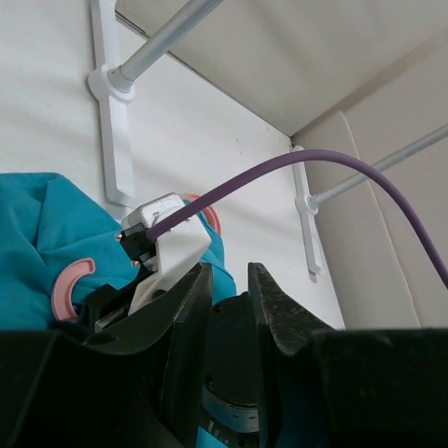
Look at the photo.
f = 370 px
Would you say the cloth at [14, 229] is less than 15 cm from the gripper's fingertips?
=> nope
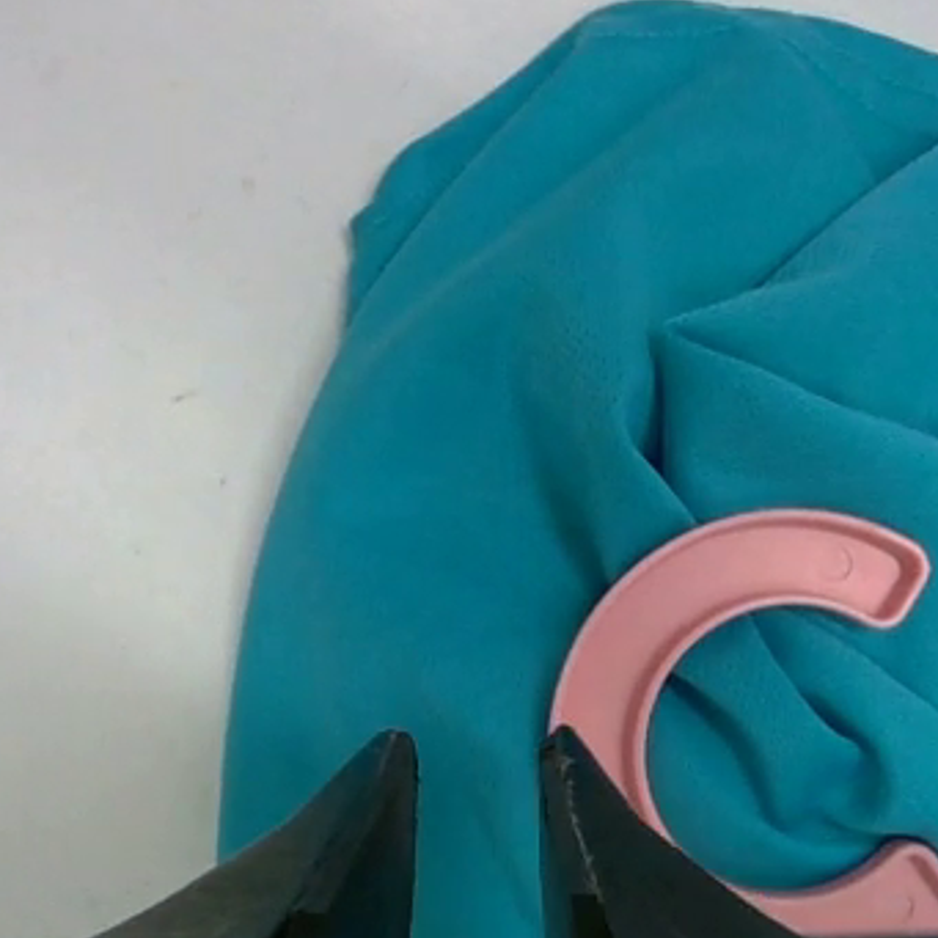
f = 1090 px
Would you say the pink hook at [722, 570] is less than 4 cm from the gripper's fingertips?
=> nope
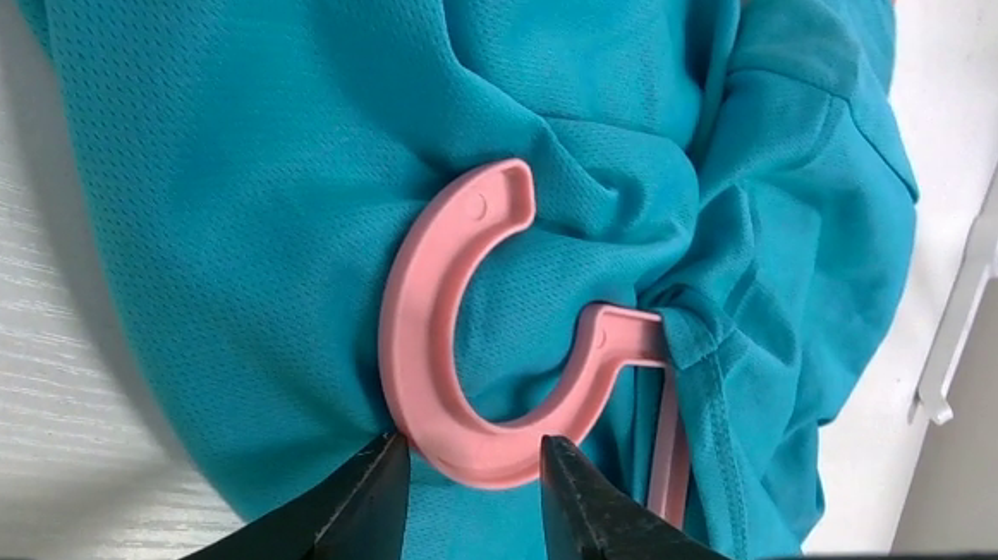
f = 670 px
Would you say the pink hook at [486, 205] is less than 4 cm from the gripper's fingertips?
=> nope
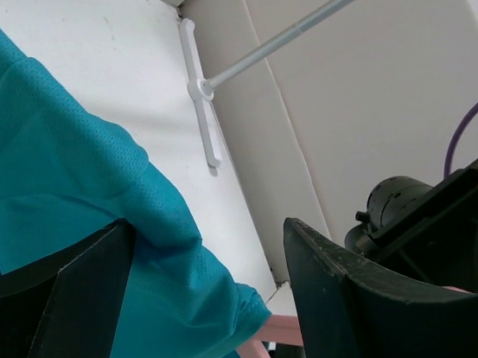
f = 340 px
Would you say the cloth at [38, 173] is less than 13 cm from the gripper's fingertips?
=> yep
